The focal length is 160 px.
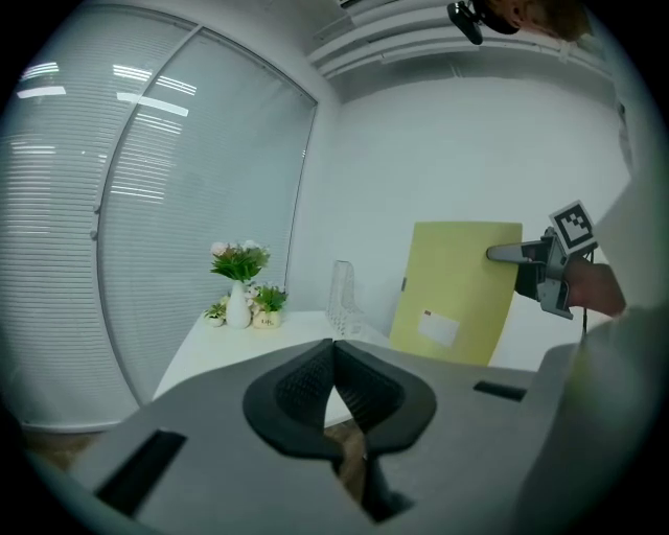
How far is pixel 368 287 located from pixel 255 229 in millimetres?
825

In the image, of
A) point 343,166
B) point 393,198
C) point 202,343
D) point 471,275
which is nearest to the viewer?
point 471,275

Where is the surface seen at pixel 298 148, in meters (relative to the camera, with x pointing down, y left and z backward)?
(-0.884, 0.276, -1.015)

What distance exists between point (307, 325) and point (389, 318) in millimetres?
558

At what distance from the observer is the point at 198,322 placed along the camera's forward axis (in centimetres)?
49.7

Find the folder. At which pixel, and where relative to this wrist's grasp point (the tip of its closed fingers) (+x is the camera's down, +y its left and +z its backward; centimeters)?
(458, 293), offset (0.1, -23.7, -15.4)

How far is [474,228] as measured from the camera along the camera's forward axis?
251 millimetres

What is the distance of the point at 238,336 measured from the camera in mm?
489

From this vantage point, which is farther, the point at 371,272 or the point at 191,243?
the point at 371,272

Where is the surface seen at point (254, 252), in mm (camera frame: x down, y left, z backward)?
(-52, 310, -568)

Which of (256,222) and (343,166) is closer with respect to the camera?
(256,222)

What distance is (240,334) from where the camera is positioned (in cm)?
50.3

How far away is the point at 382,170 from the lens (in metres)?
1.06

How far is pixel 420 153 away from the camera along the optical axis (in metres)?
0.91

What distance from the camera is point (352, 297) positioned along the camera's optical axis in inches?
27.85

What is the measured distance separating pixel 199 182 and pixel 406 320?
104.4 centimetres

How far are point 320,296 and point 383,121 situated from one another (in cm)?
162.1

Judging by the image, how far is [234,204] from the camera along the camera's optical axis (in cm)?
76.4
